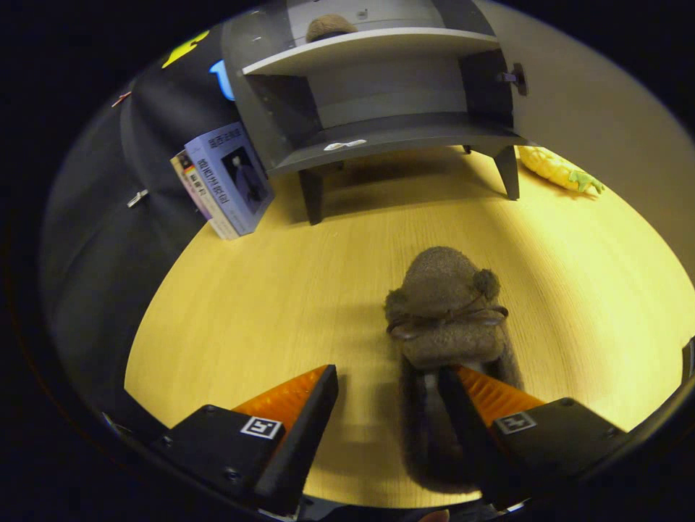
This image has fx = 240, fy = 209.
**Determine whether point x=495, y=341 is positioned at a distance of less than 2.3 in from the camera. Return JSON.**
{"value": false}

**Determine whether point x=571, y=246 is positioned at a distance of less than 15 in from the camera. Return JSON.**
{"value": true}

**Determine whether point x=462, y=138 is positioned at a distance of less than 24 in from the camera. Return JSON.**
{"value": true}

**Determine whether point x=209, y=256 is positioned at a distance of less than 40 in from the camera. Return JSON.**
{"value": true}

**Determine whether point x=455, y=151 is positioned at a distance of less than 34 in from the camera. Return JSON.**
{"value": true}

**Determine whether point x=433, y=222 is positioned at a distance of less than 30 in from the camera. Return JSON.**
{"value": true}

